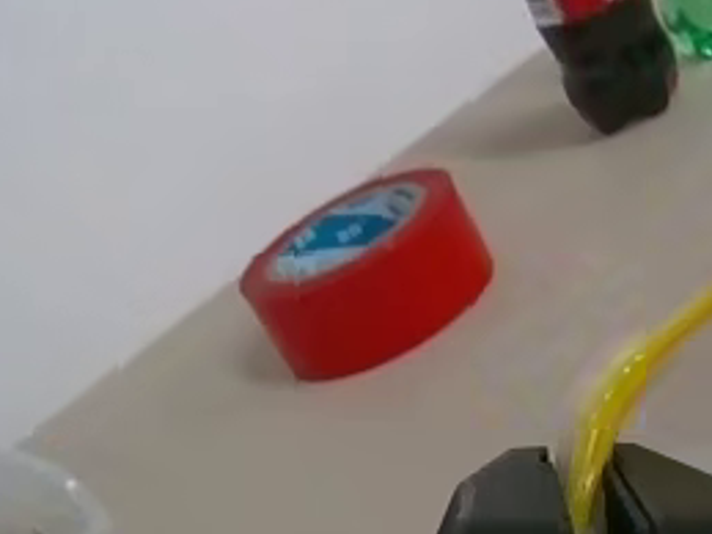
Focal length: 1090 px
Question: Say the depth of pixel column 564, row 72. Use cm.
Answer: Around 56.7 cm.

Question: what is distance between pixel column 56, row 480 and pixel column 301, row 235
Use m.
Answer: Around 0.168 m.

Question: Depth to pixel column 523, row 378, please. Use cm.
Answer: Around 39.6 cm.

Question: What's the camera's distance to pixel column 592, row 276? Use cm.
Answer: Around 44.3 cm.

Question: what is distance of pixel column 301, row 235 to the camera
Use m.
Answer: Around 0.531 m.

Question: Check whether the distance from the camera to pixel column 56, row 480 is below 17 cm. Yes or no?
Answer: No.

